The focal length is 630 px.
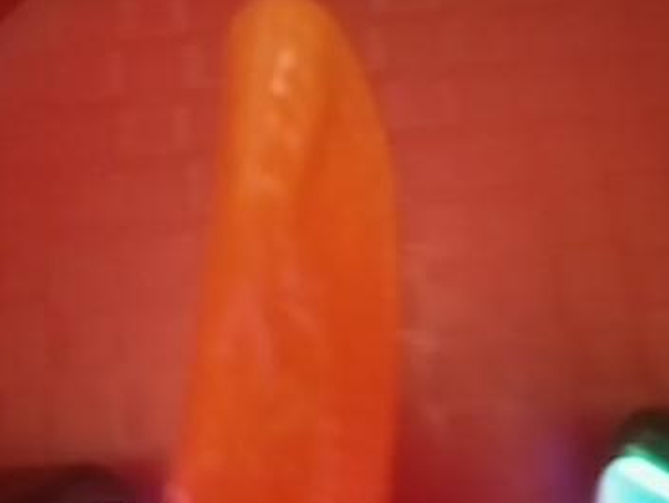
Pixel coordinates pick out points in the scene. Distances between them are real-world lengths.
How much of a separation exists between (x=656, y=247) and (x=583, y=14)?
33 millimetres

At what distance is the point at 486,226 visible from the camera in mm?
76

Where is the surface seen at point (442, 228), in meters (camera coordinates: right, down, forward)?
(0.013, -0.003, 0.076)

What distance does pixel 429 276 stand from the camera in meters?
0.075

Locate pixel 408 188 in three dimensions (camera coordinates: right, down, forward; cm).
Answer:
(0.9, -0.8, 7.7)

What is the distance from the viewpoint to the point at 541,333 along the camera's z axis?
0.239ft

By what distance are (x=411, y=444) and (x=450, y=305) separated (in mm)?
17

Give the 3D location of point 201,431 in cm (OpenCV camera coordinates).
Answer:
(-1.5, 2.0, 7.0)

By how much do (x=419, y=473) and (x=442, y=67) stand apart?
0.050m

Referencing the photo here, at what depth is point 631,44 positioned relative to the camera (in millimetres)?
82

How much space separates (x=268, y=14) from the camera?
0.083 meters

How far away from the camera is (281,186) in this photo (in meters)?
0.076

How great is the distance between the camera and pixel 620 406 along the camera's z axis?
70 mm

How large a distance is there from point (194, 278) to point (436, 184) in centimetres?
3.1

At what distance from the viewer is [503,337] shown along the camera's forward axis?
73mm

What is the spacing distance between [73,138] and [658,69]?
0.076 metres

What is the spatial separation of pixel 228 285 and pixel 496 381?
0.108ft

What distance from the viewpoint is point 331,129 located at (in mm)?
78
